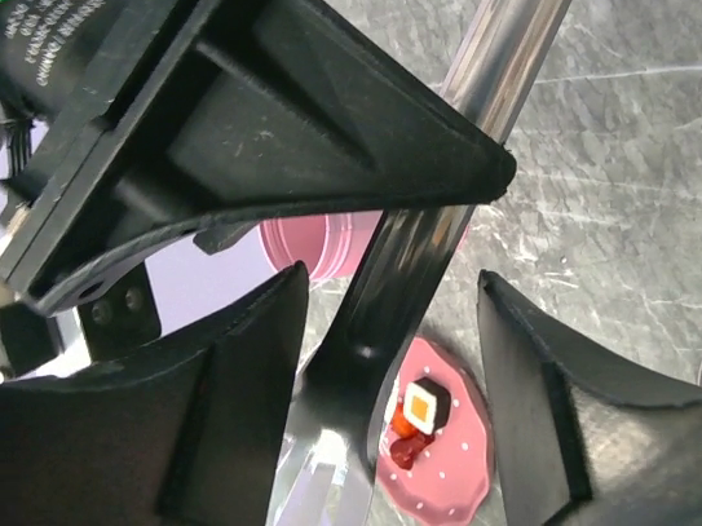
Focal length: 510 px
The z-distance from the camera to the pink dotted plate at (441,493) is 19.9 in.
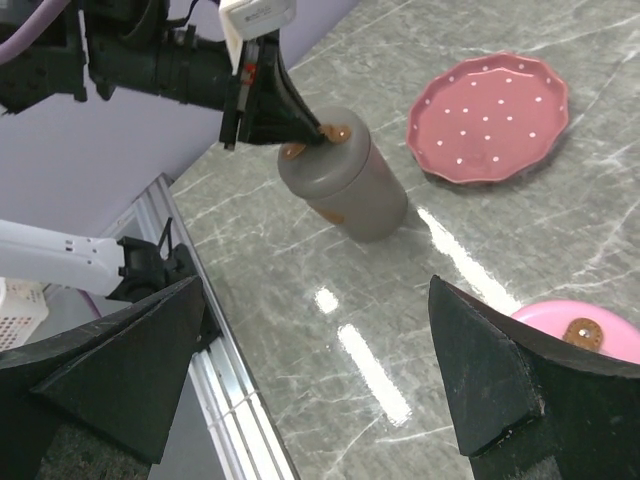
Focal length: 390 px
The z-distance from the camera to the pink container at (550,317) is 10.3 in.
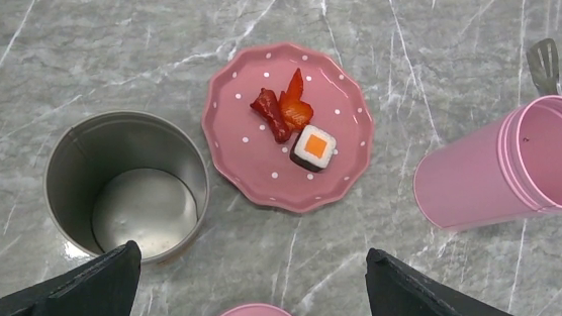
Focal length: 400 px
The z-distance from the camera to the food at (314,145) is 17.0 in.
